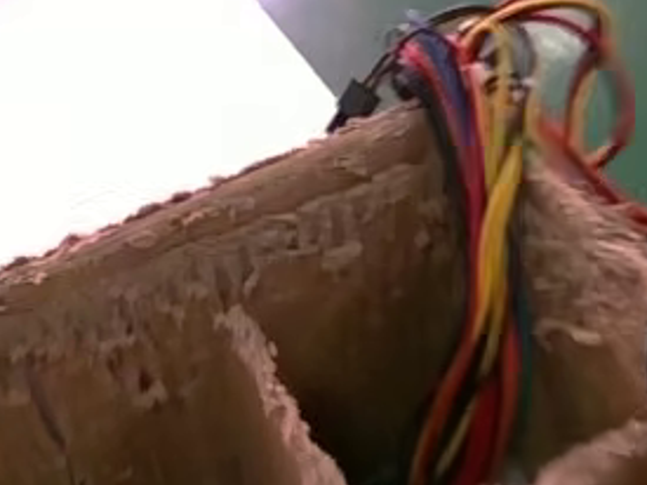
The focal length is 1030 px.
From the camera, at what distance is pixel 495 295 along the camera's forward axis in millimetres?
301

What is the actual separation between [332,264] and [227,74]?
0.52 meters

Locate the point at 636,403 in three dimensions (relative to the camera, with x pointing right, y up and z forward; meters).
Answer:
(0.080, -0.042, 0.272)

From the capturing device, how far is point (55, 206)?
2.368ft

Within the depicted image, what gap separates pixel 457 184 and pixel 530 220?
0.083ft

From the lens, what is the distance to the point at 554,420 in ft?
1.01

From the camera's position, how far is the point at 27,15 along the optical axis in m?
0.89

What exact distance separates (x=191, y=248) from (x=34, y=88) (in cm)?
55.8

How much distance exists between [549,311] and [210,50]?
594 mm

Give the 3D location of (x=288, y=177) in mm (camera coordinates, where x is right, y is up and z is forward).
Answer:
(-11, 20, 310)

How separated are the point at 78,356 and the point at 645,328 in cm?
16.0

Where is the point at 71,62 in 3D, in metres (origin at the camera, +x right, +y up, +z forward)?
(-0.210, 0.149, 0.835)

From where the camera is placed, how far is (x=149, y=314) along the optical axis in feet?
1.01

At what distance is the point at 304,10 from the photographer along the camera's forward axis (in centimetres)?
208.3

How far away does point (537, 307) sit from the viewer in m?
0.30

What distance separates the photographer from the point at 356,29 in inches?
79.12

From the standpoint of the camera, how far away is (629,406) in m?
0.28
